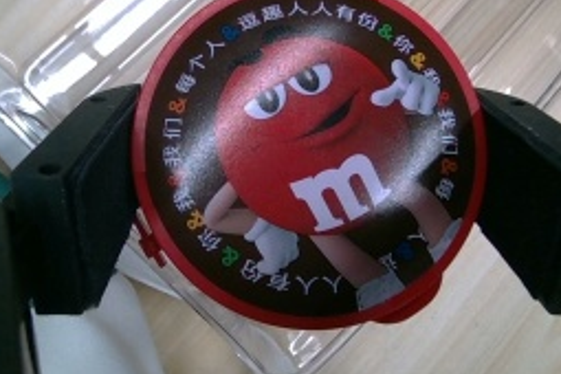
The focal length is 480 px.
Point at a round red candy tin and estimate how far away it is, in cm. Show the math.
Location: (306, 146)
Endpoints: (133, 151), (485, 151)
Size in the image = 485 - 133 = 352 px
Actual size ≈ 6.5 cm
Depth = focal length * actual size / size in the image = 480 * 6.5 / 352 = 8.9 cm
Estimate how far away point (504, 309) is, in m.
0.224
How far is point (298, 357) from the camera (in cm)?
21.0
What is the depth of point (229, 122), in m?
0.086
